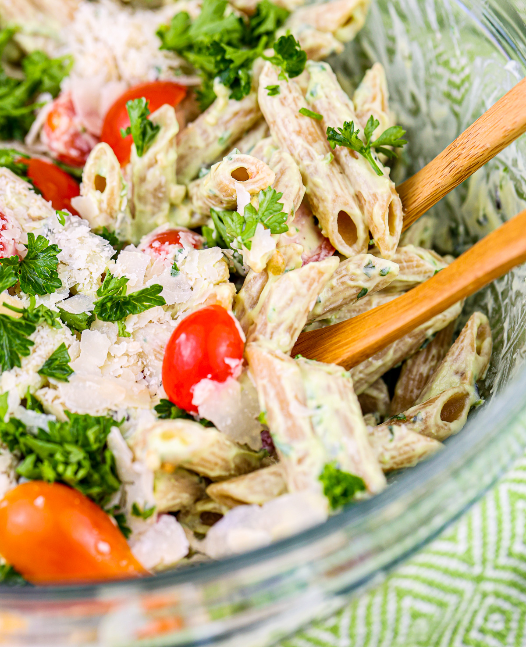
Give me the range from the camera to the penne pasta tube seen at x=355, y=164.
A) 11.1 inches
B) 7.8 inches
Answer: B)
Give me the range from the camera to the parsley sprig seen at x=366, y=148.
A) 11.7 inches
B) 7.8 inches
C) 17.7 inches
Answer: B)
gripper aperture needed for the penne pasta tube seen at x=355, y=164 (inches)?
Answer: 0.4 inches.
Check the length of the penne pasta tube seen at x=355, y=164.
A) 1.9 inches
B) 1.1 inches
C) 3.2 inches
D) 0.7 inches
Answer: A)
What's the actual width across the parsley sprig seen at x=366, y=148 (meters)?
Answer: 0.014 meters.
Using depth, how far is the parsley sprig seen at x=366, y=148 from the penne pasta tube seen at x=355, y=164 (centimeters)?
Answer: 0.4 centimeters.
